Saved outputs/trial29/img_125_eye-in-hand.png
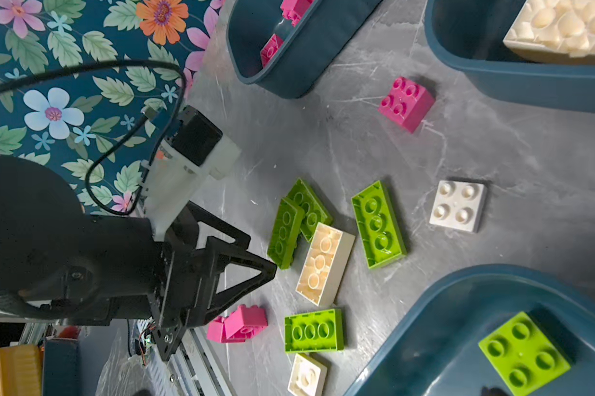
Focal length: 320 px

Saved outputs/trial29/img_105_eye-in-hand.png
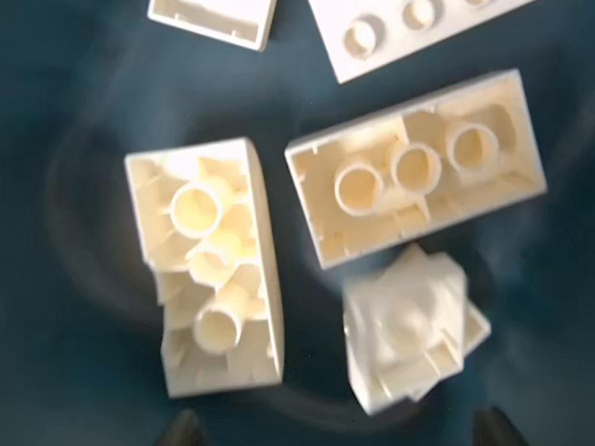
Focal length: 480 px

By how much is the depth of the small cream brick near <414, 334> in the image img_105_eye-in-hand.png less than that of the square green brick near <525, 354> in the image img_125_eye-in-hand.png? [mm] 38 mm
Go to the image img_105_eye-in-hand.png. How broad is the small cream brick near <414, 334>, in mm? 38 mm
